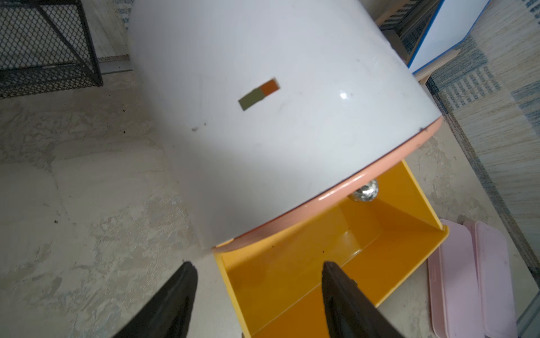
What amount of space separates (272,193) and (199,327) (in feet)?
0.89

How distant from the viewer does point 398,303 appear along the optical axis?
34.5cm

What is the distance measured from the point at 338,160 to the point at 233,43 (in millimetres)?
83

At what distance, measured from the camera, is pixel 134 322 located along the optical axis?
6.1 centimetres

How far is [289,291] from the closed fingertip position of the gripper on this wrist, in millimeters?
153

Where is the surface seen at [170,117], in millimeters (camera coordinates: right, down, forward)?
(-61, -29, 127)

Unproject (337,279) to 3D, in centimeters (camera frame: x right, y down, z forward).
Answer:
(3.3, 4.6, 8.1)

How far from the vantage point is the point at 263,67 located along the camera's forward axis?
104 millimetres

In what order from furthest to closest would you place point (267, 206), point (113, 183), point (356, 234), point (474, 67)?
1. point (474, 67)
2. point (113, 183)
3. point (356, 234)
4. point (267, 206)

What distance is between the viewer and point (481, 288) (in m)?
0.37

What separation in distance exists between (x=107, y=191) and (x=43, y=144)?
0.359ft

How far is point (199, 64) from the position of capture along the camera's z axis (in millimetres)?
112

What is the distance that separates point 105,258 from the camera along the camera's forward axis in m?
0.25

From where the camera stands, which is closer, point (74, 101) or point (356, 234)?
point (356, 234)

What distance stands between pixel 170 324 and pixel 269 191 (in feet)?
0.21

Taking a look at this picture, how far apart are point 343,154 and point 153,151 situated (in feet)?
0.99

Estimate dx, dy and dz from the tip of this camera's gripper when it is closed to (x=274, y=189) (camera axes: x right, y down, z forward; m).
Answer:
(0.007, -0.038, 0.001)

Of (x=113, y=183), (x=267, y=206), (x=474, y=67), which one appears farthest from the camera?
(x=474, y=67)

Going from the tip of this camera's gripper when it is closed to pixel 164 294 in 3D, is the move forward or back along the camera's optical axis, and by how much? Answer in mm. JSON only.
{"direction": "back", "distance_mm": 24}

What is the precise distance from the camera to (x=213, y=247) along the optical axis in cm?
12.3

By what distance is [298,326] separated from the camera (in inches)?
7.37

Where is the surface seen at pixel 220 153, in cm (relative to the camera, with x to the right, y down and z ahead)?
(-2.3, -0.6, 10.9)

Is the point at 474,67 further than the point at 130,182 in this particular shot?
Yes

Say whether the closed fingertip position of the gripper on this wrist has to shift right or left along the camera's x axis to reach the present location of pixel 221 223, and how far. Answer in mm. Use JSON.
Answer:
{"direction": "left", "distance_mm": 24}

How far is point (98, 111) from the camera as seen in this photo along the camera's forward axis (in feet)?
0.98

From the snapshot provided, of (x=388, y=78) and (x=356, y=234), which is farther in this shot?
(x=356, y=234)

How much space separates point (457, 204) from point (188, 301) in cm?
62.6
